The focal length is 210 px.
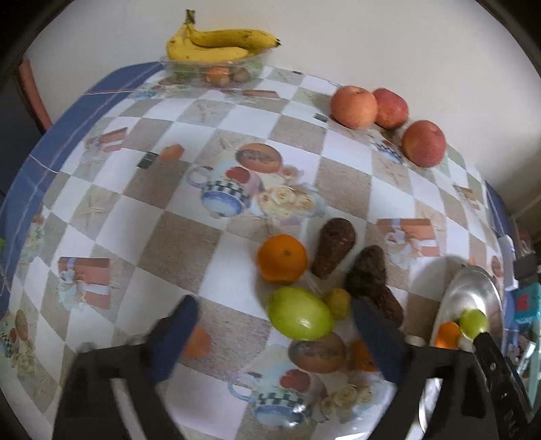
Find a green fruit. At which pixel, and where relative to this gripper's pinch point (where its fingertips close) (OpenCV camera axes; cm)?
(300, 314), offset (1.8, 1.5, 0.0)

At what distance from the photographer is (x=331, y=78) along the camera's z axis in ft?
1.028

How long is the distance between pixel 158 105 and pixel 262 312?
0.329 meters

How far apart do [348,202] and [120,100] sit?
43.8 centimetres

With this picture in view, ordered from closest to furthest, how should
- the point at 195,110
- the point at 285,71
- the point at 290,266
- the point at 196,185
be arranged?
the point at 290,266
the point at 196,185
the point at 195,110
the point at 285,71

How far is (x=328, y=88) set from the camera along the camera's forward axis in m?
0.307

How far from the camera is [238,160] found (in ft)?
0.690

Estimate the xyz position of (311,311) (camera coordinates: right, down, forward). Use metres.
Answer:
(0.025, 0.049, 0.132)

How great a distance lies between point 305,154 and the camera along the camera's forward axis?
22.2 cm

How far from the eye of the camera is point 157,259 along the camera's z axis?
16.4cm

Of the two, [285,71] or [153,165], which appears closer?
[153,165]

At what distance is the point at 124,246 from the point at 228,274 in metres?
0.109

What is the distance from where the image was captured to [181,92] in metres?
0.260

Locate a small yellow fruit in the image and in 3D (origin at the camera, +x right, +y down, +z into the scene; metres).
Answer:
[337,302], at (0.049, 0.050, 0.151)

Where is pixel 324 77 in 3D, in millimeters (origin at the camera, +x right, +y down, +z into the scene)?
(102, -324, 317)

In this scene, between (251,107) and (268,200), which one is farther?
(251,107)

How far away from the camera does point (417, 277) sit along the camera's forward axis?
188 mm

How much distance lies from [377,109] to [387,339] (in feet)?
0.984

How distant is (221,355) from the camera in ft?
0.465
